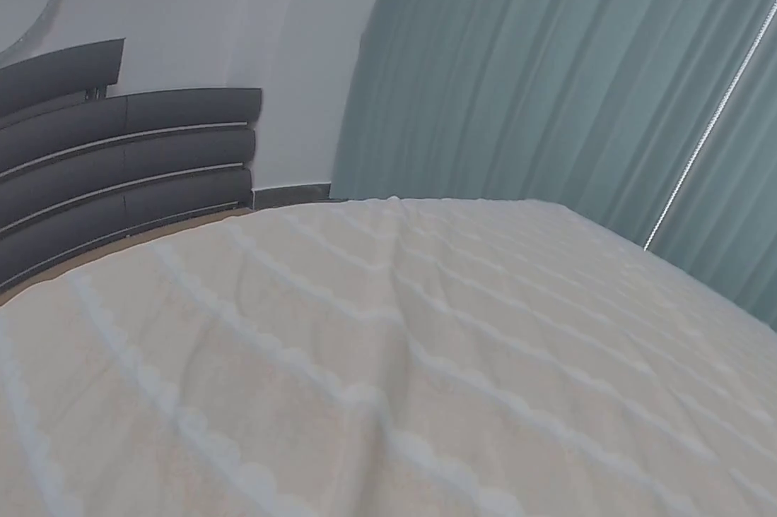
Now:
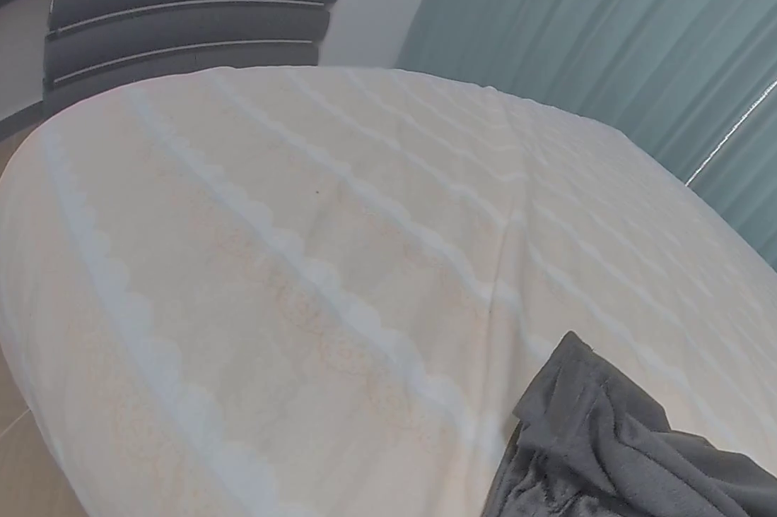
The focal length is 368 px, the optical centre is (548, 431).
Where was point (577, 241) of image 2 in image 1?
[474, 497]
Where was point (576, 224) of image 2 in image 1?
[477, 447]
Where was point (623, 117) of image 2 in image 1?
[569, 184]
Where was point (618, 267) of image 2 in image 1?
[556, 516]
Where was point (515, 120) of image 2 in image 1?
[415, 239]
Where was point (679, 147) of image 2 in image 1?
[633, 204]
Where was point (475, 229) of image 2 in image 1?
out of view
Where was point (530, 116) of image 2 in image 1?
[443, 222]
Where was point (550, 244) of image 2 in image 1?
out of view
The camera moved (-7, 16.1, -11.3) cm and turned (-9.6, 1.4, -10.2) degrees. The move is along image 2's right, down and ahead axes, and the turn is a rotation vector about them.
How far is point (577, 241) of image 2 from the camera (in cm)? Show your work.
Match in image 1: (474, 497)
Lens distortion: too large to triangulate
Depth ≈ 29.9 cm
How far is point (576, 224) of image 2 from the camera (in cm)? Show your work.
Match in image 1: (477, 447)
Lens distortion: too large to triangulate
Depth ≈ 31.9 cm
